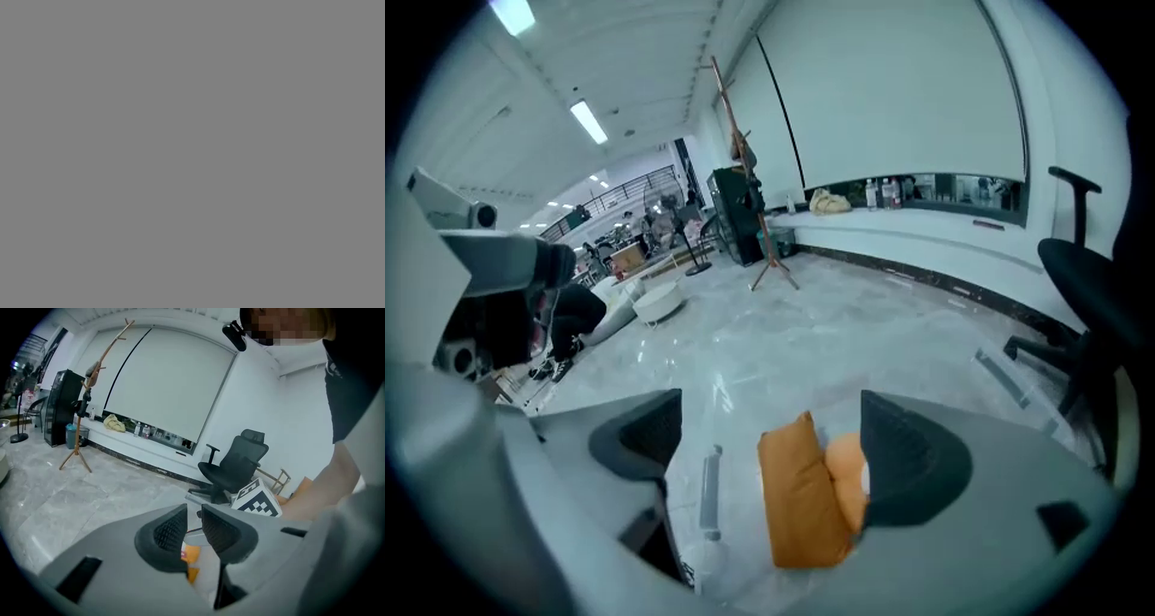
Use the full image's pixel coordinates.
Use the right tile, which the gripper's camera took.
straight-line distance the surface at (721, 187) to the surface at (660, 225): 11.4 feet
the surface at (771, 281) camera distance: 4.8 feet
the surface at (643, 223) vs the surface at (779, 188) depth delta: 8.5 feet
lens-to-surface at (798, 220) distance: 5.5 feet
